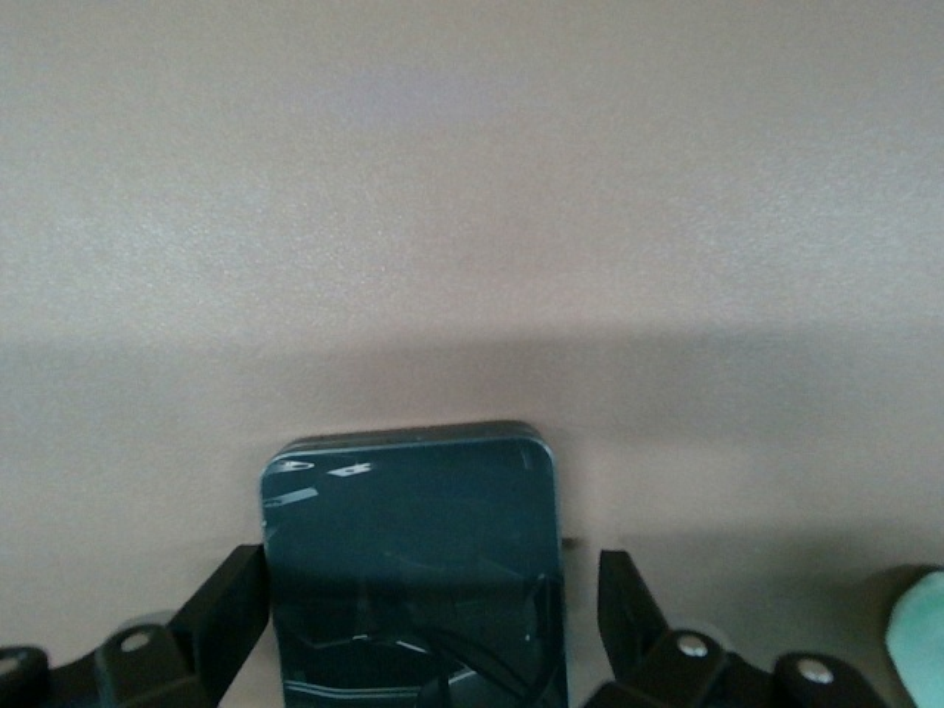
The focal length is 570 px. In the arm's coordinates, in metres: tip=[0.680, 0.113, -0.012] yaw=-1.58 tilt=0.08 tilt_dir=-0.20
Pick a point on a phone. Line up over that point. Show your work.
Phone: at (415, 539)
Going straight down, the gripper lands at: (438, 564)
Offset right in the image: about -0.004 m
Offset up in the image: about 0.017 m
Image right, in the arm's axes = (cos(yaw), sin(yaw)) = (cos(-1.58), sin(-1.58)) = (-0.009, -1.000)
Image up, in the arm's axes = (-sin(yaw), cos(yaw)) = (1.000, -0.009)
Move = offset right * image right + offset up * image up = -0.004 * (-0.009, -1.000) + 0.017 * (1.000, -0.009) = (0.017, 0.004) m
Target = tip + move = (0.680, 0.113) + (0.017, 0.004) = (0.697, 0.117) m
Length of the move = sqrt(0.017^2 + 0.004^2) = 0.017 m
Lined up already (within 0.02 m)? 0.017 < 0.02, so yes
